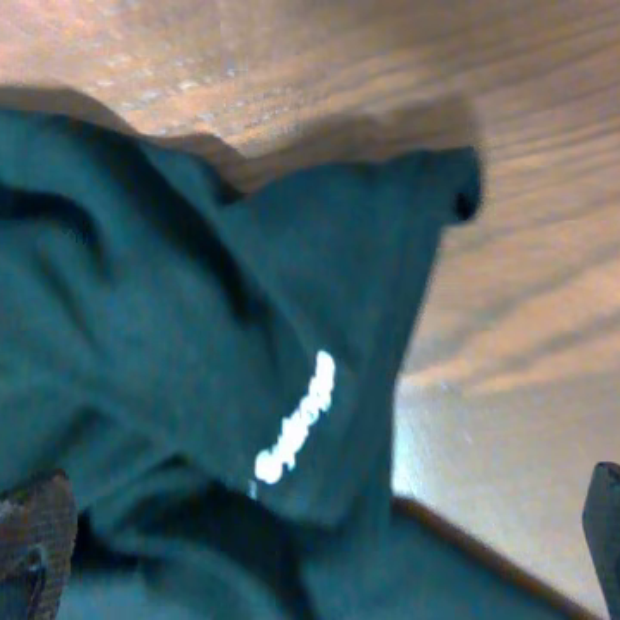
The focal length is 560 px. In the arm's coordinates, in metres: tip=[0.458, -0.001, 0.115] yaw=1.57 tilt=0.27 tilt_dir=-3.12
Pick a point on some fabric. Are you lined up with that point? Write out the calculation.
Fabric: at (92, 317)
Where the gripper would land: (328, 352)
Error right in the picture ≈ -0.090 m
Error up in the picture ≈ 0.011 m
Picture right, in the arm's axes = (cos(yaw), sin(yaw)) = (cos(1.57), sin(1.57)) = (0.001, 1.000)
Picture up, in the arm's axes = (-sin(yaw), cos(yaw)) = (-1.000, 0.001)
Move = error right × picture right + error up × picture up = -0.090 × (0.001, 1.000) + 0.011 × (-1.000, 0.001) = (-0.011, -0.090) m
Target = tip + move = (0.458, -0.001) + (-0.011, -0.090) = (0.447, -0.091) m
Length of the move = √((-0.011)² + (-0.090)²) = 0.091 m
Lined up (within 0.02 m)? 0.091 ≥ 0.02, so no
